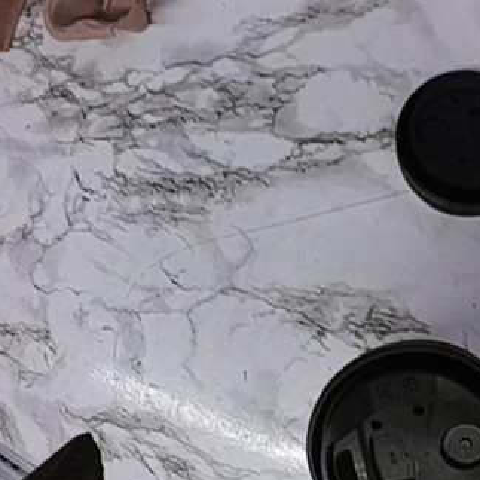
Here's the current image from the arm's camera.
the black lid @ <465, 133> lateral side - Right.
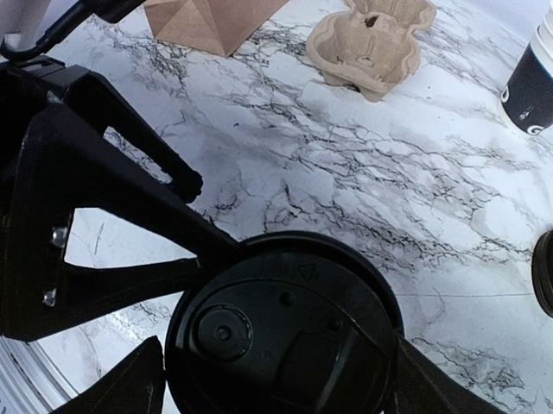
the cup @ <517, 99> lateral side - Right.
